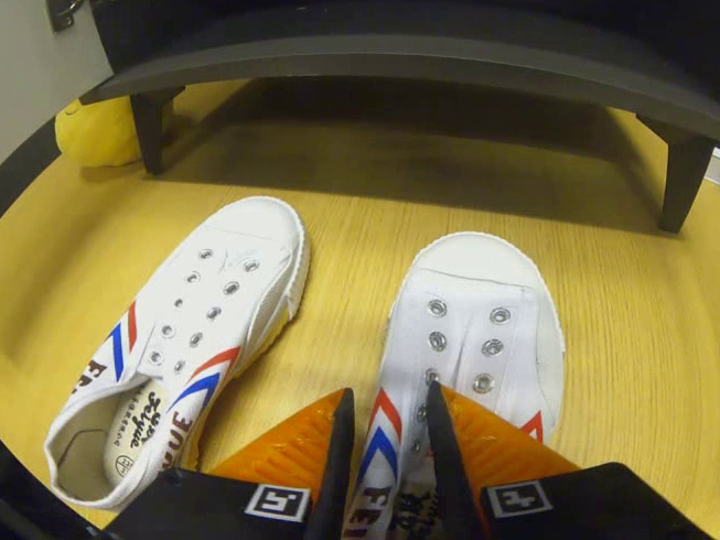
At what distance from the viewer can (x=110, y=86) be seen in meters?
0.176

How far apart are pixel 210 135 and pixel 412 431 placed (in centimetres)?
34.0

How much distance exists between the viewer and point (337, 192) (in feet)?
0.808

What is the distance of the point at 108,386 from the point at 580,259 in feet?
0.889

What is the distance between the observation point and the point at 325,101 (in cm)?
32.7

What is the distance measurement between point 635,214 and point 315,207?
0.245 metres

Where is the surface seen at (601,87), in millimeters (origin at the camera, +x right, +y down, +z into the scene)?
(114, -98, 118)

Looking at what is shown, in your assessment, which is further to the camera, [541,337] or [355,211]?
[355,211]

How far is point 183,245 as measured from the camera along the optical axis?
0.186 m

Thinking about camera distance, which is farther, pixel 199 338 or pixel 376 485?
pixel 199 338

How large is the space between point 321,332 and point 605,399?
0.161 meters

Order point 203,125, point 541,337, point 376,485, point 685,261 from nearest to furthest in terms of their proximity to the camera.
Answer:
point 376,485 < point 541,337 < point 685,261 < point 203,125

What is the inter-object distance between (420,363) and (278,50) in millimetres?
194

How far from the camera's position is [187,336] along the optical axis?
144 mm

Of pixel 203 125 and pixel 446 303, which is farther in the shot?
pixel 203 125

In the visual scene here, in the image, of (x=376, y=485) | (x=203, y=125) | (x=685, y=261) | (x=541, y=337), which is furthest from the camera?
(x=203, y=125)

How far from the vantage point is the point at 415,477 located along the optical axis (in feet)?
0.373

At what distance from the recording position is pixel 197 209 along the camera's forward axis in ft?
0.825

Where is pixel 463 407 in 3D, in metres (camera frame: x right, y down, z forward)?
(0.037, 0.058, 0.118)

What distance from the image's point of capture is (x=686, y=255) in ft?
0.602

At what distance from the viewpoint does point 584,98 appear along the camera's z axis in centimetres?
12.6

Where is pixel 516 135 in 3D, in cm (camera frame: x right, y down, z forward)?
(13.9, -13.7, 27.3)

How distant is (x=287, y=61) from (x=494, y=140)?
0.196 m
